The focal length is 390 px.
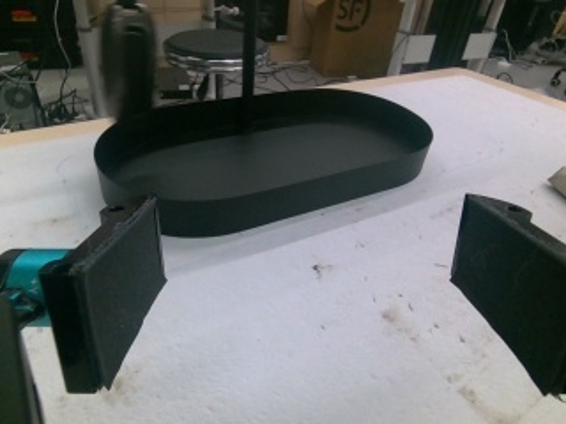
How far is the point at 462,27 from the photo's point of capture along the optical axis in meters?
1.272

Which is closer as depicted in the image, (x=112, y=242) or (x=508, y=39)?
(x=112, y=242)

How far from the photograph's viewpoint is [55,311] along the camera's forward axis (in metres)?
0.066

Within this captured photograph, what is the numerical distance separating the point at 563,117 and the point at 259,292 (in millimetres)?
507

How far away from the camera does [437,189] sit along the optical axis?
33.1 centimetres

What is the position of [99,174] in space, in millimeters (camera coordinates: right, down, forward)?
(-125, -26, 259)

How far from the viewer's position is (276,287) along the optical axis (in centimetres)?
22.6

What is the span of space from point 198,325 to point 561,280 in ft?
0.548

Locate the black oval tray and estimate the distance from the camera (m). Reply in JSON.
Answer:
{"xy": [271, 200], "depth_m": 0.261}

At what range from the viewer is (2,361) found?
4.9 cm

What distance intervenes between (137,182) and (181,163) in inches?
1.75

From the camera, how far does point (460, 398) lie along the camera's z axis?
0.181 m

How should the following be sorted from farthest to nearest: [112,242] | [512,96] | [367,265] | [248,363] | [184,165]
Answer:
[512,96]
[184,165]
[367,265]
[248,363]
[112,242]

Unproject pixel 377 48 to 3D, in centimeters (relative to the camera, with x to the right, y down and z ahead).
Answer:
(64.0, -111.0, 261.2)

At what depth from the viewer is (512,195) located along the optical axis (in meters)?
0.335

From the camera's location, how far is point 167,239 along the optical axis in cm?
25.0

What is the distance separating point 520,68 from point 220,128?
3851mm

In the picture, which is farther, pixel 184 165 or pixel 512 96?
pixel 512 96
